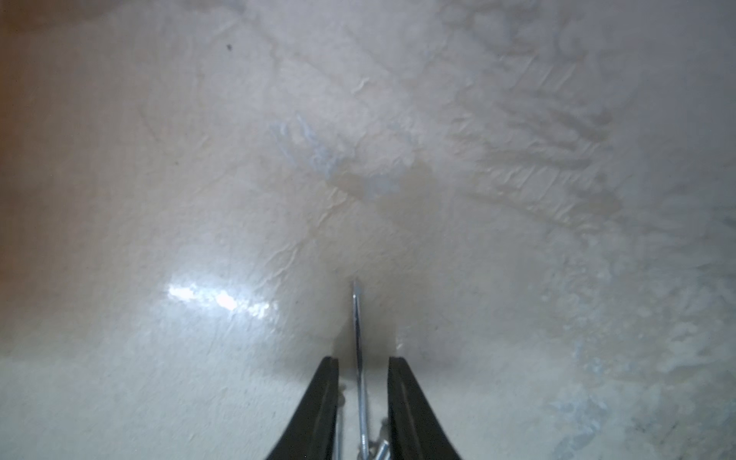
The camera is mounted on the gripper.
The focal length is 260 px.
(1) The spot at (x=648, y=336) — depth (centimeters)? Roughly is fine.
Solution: 11 cm
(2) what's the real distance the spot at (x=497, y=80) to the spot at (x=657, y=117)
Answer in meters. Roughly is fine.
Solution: 0.06 m
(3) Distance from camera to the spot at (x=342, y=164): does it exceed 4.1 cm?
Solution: Yes
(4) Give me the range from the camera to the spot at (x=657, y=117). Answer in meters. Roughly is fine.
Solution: 0.09 m
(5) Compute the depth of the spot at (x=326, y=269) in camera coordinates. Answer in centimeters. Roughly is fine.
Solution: 9 cm
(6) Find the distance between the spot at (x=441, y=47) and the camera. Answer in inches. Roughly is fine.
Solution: 3 in
